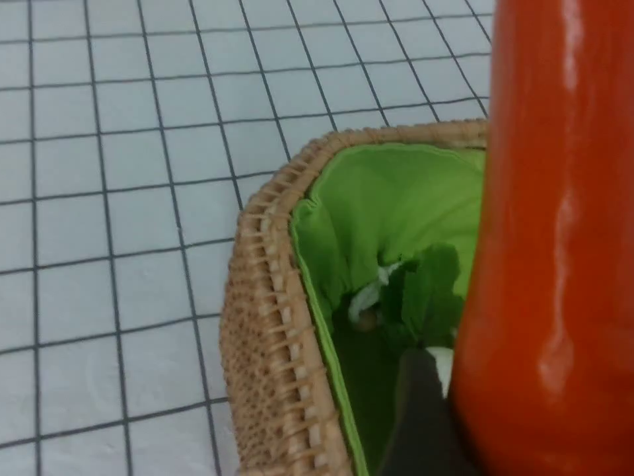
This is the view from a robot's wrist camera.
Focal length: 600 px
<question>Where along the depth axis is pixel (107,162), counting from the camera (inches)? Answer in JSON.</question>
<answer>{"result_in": 16.1}</answer>
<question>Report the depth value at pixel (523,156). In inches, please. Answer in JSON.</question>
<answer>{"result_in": 3.5}</answer>
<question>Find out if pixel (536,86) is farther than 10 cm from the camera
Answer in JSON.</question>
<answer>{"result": false}</answer>
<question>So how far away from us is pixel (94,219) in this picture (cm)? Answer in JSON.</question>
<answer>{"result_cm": 37.9}</answer>
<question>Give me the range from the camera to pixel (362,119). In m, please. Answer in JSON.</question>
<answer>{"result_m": 0.475}</answer>
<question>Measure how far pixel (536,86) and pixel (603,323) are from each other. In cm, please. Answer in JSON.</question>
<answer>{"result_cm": 3.5}</answer>
